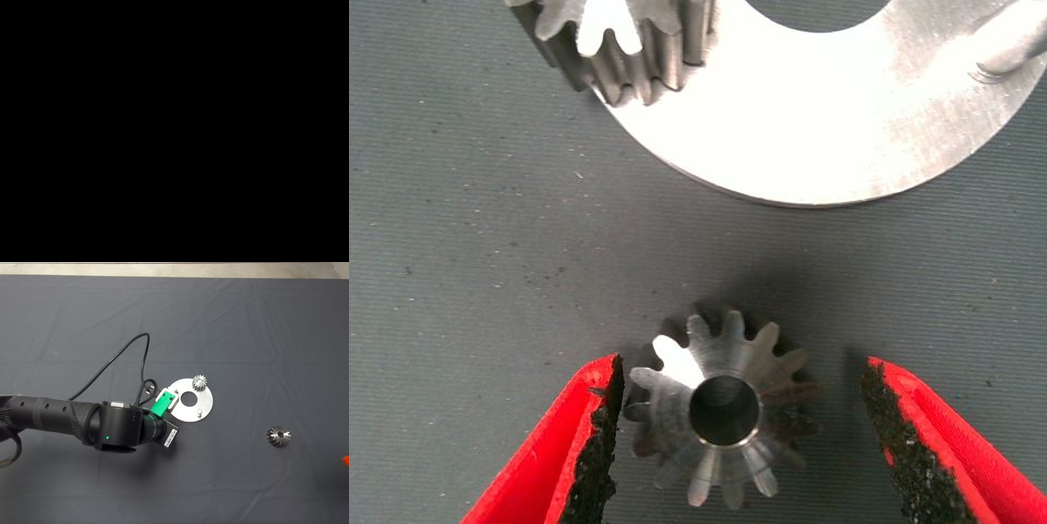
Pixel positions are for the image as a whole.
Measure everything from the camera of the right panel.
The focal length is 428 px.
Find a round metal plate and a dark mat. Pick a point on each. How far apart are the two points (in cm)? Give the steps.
Round metal plate: pixel (839, 131), depth: about 10.9 cm
Dark mat: pixel (459, 219), depth: about 11.2 cm
Offset in the image plane: about 10.2 cm
Depth offset = 11.2 - 10.9 = 0.3 cm
Straight-line distance = sqrt(offset in the image plane^2 + depth offset^2) = sqrt(10.2^2 + 0.3^2) = 10.2 cm
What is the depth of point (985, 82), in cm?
11.0
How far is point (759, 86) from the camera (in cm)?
10.8
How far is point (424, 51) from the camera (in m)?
0.111
